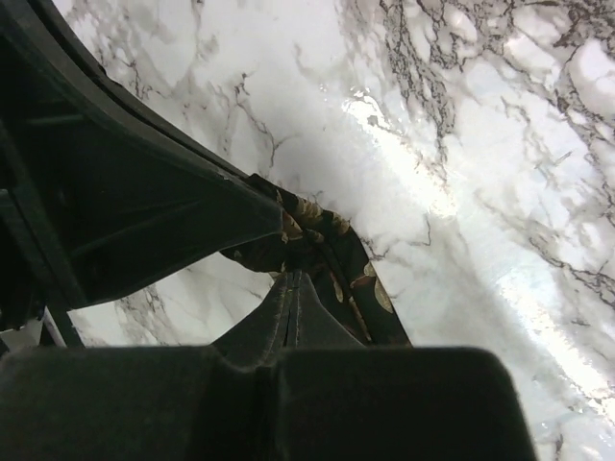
distance camera point (164, 122)
[inches] Answer in JSON.
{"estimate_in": 5.3}
How far apart are point (73, 142) and point (263, 188) in real space, point to point? [inches] Answer in JSON.
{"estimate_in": 2.7}
From where the camera is, is point (587, 202) the more distant one compared to point (73, 142)? Answer in JSON.
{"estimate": true}
Which lies at the greater depth: point (263, 188) or point (31, 65)? Answer in JSON.
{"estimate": "point (263, 188)"}
From the viewpoint of this shot, is point (449, 208) under 20 in away? Answer in JSON.
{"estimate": true}
From point (449, 208), how far is point (587, 202)? [inches] Answer in JSON.
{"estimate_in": 2.6}
